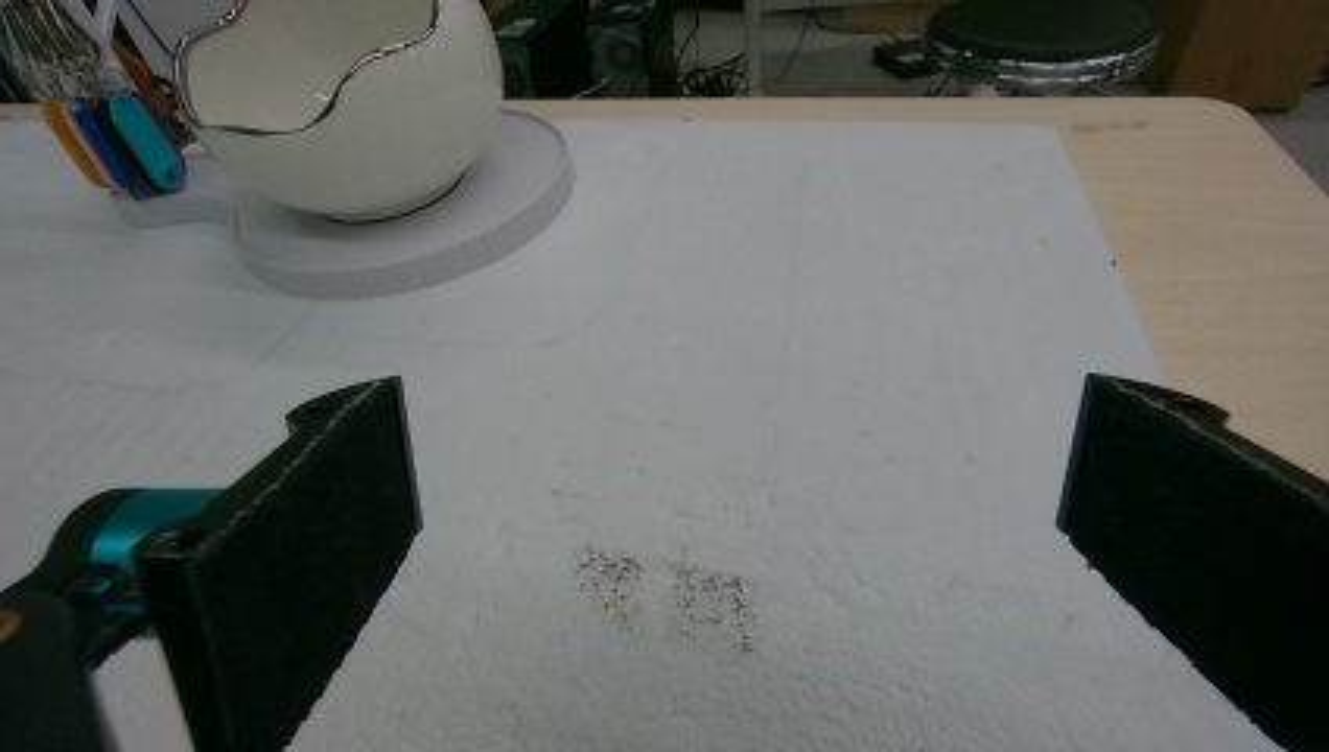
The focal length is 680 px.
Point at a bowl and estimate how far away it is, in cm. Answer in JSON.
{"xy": [343, 89], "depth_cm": 25.0}
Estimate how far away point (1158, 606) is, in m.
0.079
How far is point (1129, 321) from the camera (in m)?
0.239
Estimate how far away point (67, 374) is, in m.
0.276
